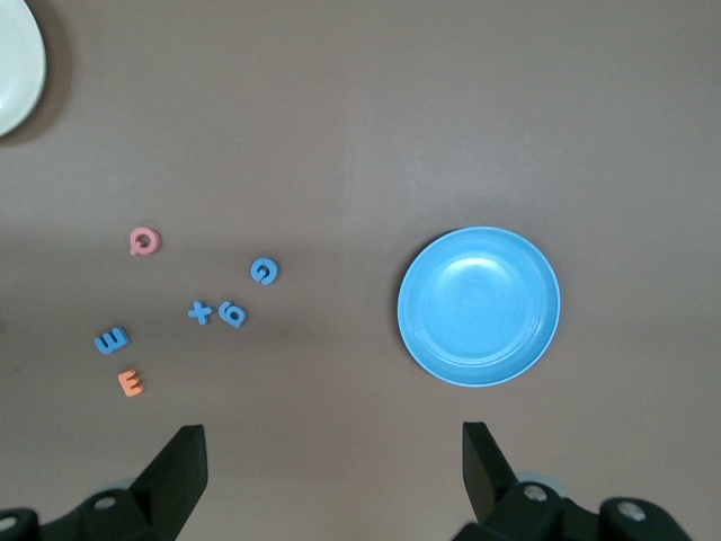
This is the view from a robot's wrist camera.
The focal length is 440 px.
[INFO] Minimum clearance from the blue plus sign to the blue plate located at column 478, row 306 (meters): 0.231 m
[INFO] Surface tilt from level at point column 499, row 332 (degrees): 1°
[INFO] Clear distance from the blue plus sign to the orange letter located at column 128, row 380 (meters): 0.104 m
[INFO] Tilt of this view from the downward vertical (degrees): 7°
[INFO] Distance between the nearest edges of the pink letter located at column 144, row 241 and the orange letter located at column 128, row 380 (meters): 0.150 m
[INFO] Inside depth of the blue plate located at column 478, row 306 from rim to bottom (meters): 0.020 m
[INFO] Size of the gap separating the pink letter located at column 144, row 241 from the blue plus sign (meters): 0.079 m
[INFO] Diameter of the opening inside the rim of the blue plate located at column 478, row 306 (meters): 0.187 m
